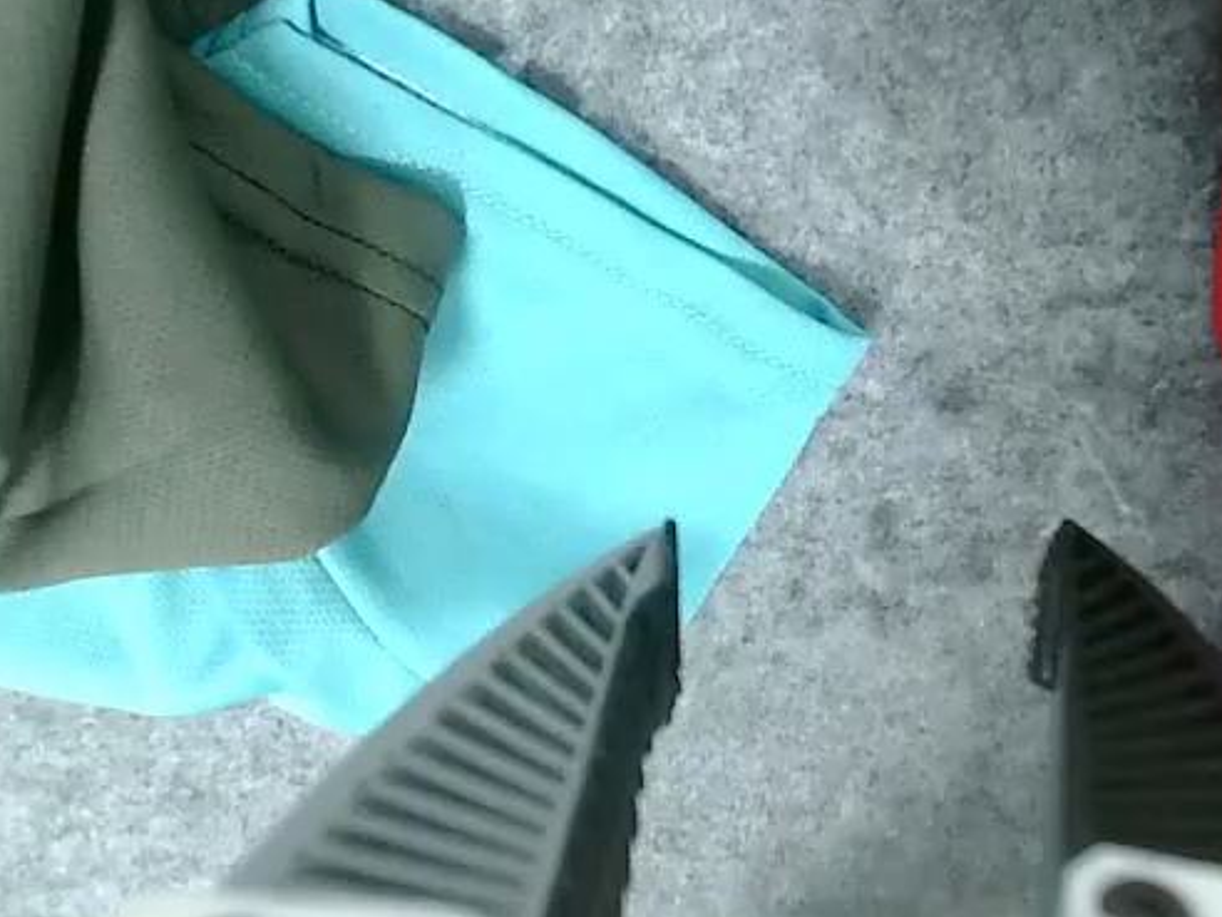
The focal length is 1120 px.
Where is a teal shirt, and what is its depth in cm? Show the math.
Location: (587, 371)
Endpoints: (332, 729), (563, 110)
Size in the image = √((563 − 332)² + (729 − 110)²) = 661 px
Real size ≈ 11.7 cm
Distance = focal length × real size ÷ size in the image = 1120 × 11.7 ÷ 661 = 19.8 cm
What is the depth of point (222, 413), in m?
0.156
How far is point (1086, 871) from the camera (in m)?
0.076
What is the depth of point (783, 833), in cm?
24.1
